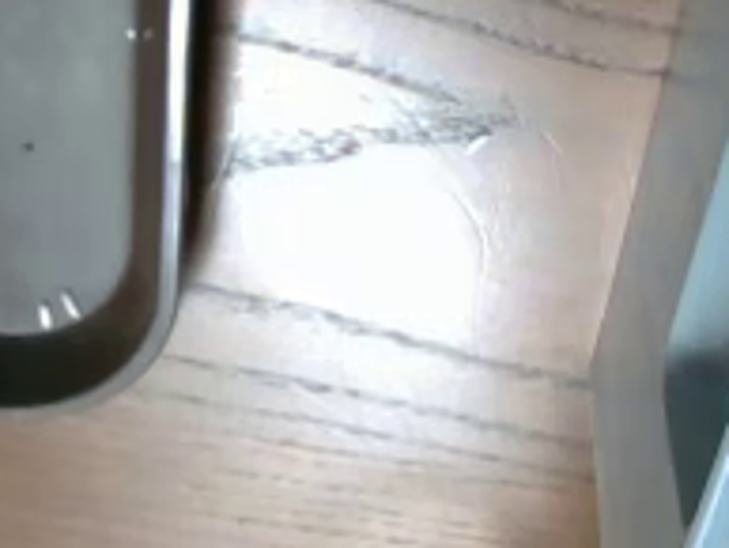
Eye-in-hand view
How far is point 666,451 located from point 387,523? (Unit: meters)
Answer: about 0.139 m
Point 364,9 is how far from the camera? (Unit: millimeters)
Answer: about 243 mm
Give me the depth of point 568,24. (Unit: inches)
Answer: about 9.3 in
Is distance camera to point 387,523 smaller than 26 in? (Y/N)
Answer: Y
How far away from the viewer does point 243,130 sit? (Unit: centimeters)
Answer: about 26.3 cm
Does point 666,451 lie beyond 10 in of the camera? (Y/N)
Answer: N
